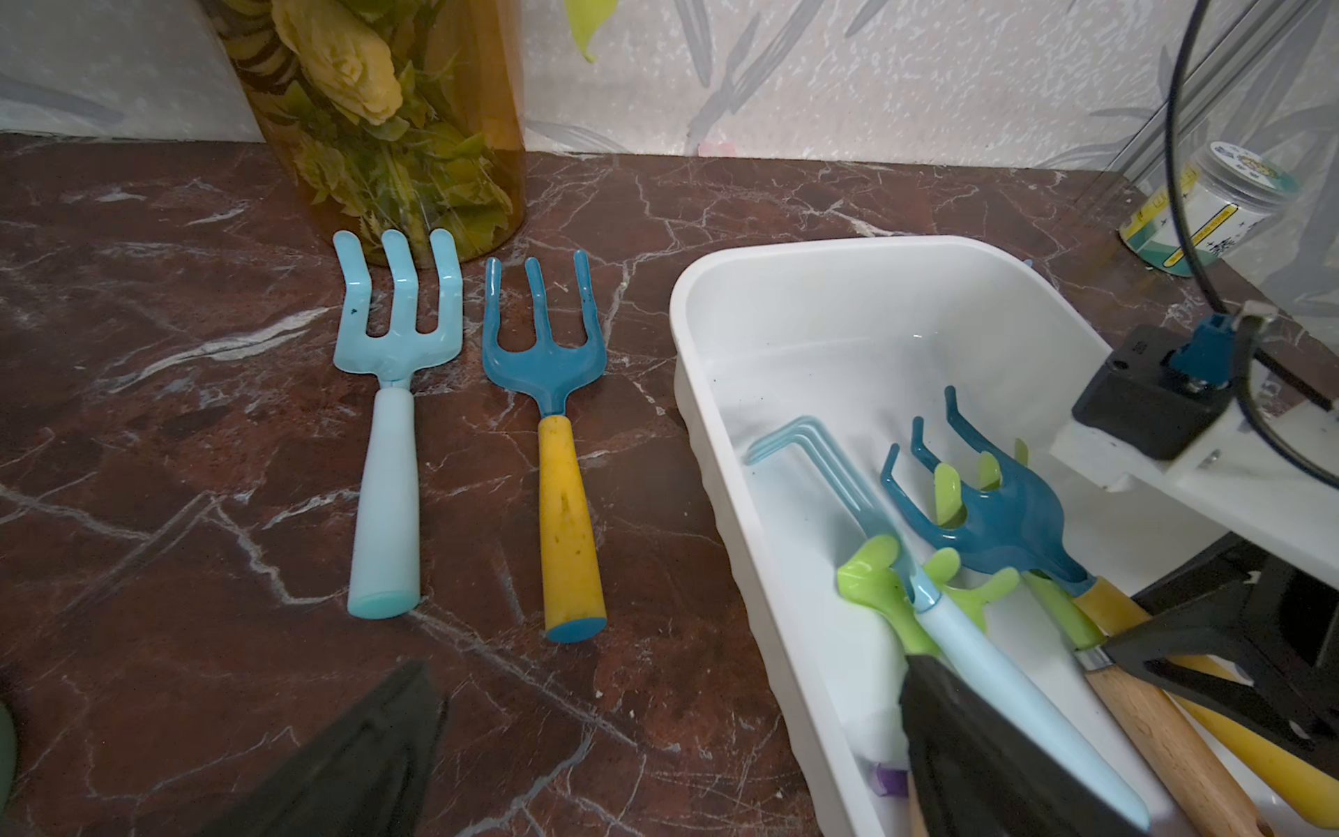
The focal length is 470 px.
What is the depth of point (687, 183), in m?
0.413
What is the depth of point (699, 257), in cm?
36.2
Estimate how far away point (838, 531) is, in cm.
25.2
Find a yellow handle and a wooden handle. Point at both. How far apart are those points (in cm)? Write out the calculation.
Yellow handle: at (574, 600), depth ≈ 19.3 cm
Wooden handle: at (1206, 792), depth ≈ 20.0 cm
Difference in the image plane ≈ 28.1 cm
Depth difference = 20.0 - 19.3 = 0.7 cm
Total distance = √(difference in the image plane² + depth difference²) = √(28.1² + 0.7²) = 28.1 cm
